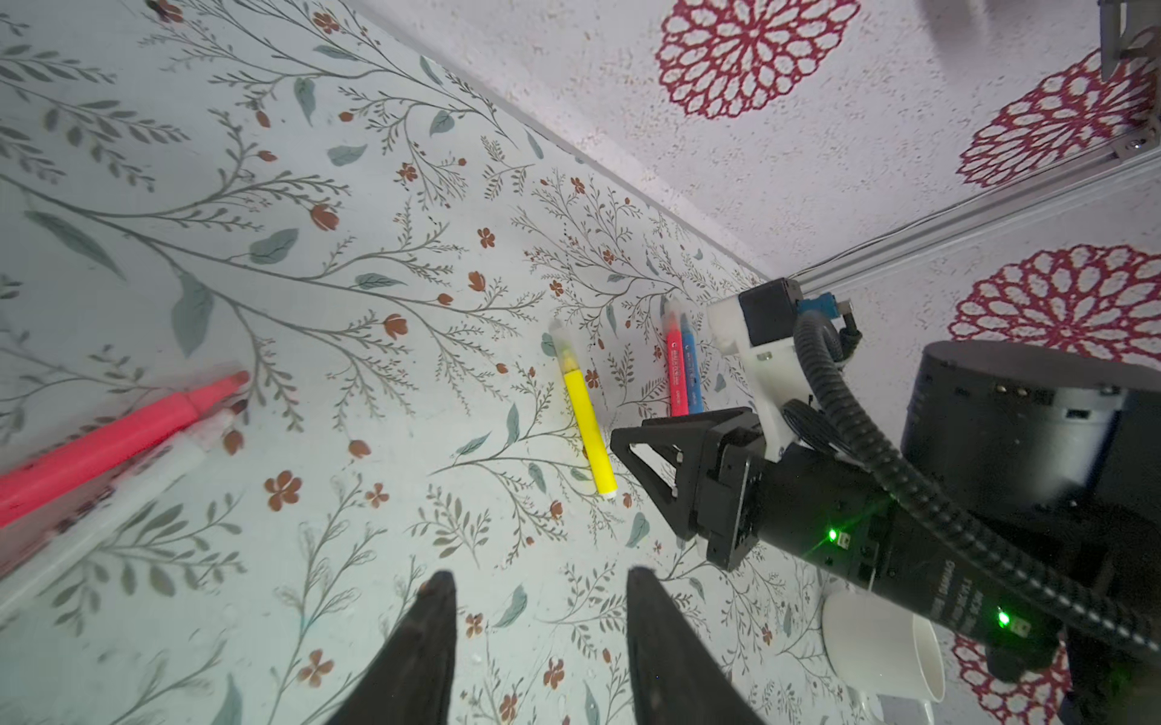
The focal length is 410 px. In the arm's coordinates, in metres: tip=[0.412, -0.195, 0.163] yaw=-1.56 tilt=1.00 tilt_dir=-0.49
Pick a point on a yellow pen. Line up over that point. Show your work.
Yellow pen: pixel (566, 353)
Going straight down, the gripper lands at: (358, 557)
Offset right in the picture ≈ 0.144 m
Offset up in the picture ≈ 0.140 m
Picture right, in the arm's axes = (cos(yaw), sin(yaw)) = (cos(-1.56), sin(-1.56)) = (0.011, -1.000)
Picture up, in the arm's axes = (-sin(yaw), cos(yaw)) = (1.000, 0.011)
Move = offset right × picture right + offset up × picture up = 0.144 × (0.011, -1.000) + 0.140 × (1.000, 0.011) = (0.142, -0.142) m
Goal = tip + move = (0.412, -0.195) + (0.142, -0.142) = (0.554, -0.337) m
Distance to move = √(0.142² + (-0.142)²) = 0.201 m
Lined up already (within 0.02 m)? 0.201 ≥ 0.02, so no
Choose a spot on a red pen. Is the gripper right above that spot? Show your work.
Red pen: pixel (78, 461)
Going straight down, the gripper lands at: (358, 557)
Offset right in the picture ≈ -0.111 m
Offset up in the picture ≈ 0.036 m
Picture right, in the arm's axes = (cos(yaw), sin(yaw)) = (cos(-1.56), sin(-1.56)) = (0.011, -1.000)
Picture up, in the arm's axes = (-sin(yaw), cos(yaw)) = (1.000, 0.011)
Move = offset right × picture right + offset up × picture up = -0.111 × (0.011, -1.000) + 0.036 × (1.000, 0.011) = (0.035, 0.111) m
Goal = tip + move = (0.412, -0.195) + (0.035, 0.111) = (0.447, -0.084) m
Distance to move = √(0.035² + 0.111²) = 0.116 m
Lined up (within 0.02 m)? 0.116 ≥ 0.02, so no
